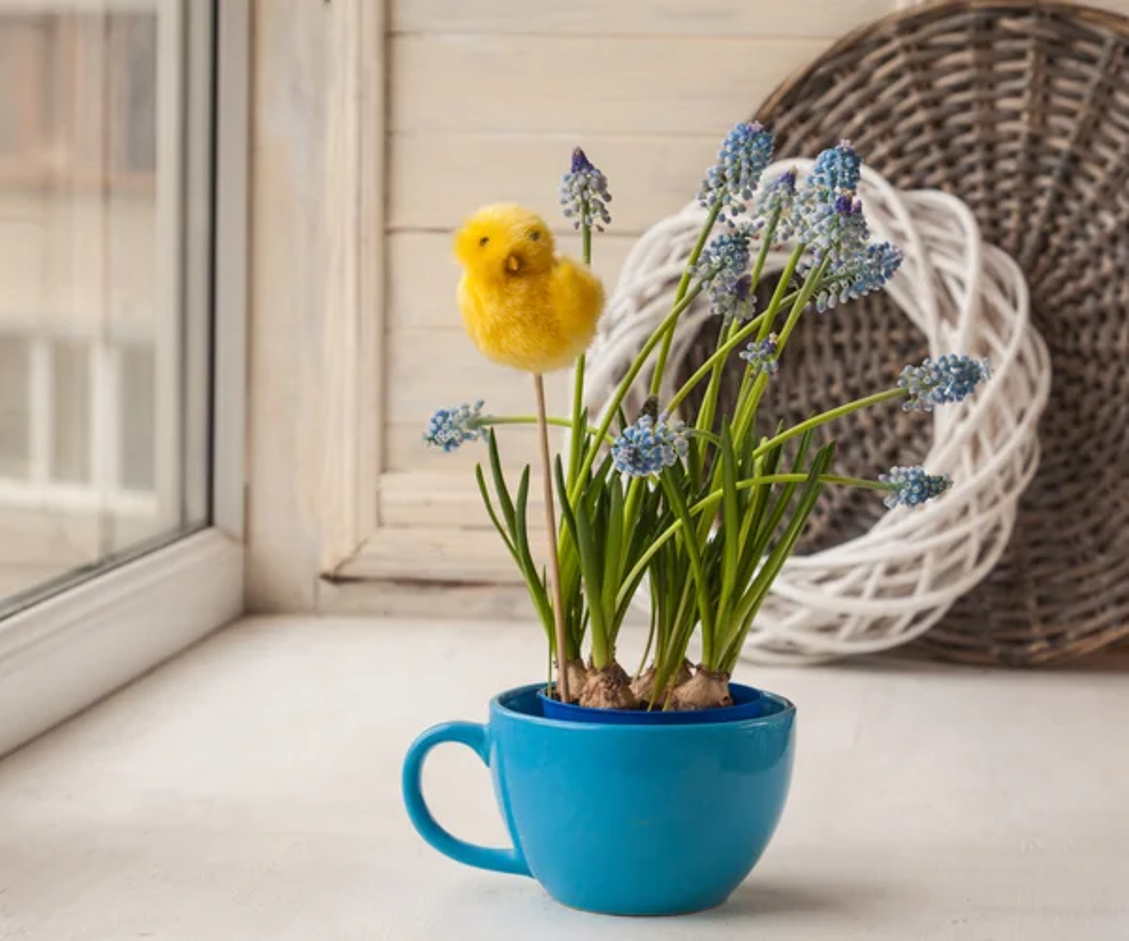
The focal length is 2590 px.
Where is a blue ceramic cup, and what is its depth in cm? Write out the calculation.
Pixel: (621, 802)
Edge pixels: (403, 791), (783, 806)
Span in pixels = √((783 − 403)² + (806 − 791)²) = 380 px
Actual span ≈ 12.6 cm
Depth = focal length × actual span ÷ span in pixels = 2590 × 12.6 ÷ 380 = 85.9 cm
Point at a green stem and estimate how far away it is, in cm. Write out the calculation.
Pixel: (742, 486)
Edge pixels: (623, 580), (889, 484)
Span in pixels = √((889 − 623)² + (580 − 484)²) = 283 px
Actual span ≈ 9.4 cm
Depth = focal length × actual span ÷ span in pixels = 2590 × 9.4 ÷ 283 = 86.0 cm
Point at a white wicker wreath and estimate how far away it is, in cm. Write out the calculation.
Pixel: (966, 435)
Edge pixels: (804, 160), (924, 631)
Span in pixels = √((924 − 804)² + (631 − 160)²) = 486 px
Actual span ≈ 25.6 cm
Depth = focal length × actual span ÷ span in pixels = 2590 × 25.6 ÷ 486 = 136.4 cm
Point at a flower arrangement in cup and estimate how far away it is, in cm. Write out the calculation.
Pixel: (668, 456)
Edge pixels: (595, 704), (759, 128)
Span in pixels = √((759 − 595)² + (704 − 128)²) = 599 px
Actual span ≈ 20.0 cm
Depth = focal length × actual span ÷ span in pixels = 2590 × 20.0 ÷ 599 = 86.5 cm
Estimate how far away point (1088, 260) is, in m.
1.442
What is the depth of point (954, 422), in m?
1.361
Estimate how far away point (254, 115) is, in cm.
162.6
